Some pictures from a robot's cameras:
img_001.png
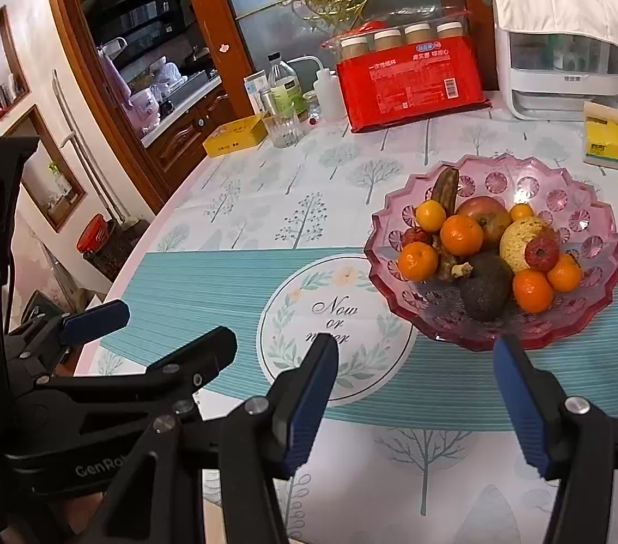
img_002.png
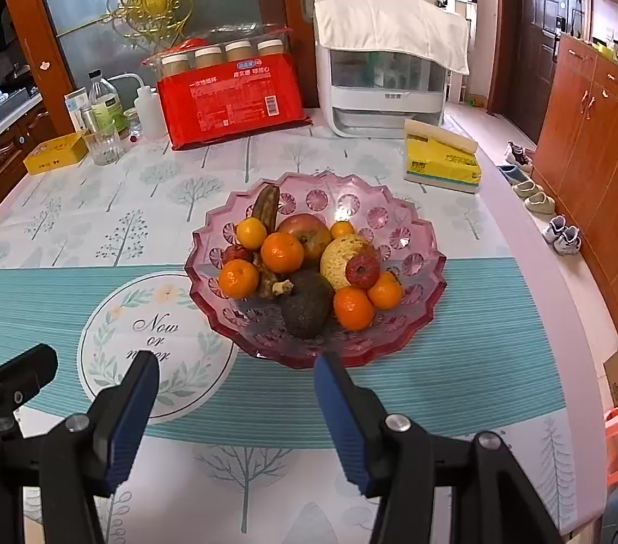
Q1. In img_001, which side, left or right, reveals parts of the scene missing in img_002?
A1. left

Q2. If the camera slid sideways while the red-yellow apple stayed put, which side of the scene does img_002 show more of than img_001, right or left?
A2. right

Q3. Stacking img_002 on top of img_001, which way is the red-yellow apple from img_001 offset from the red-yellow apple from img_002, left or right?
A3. right

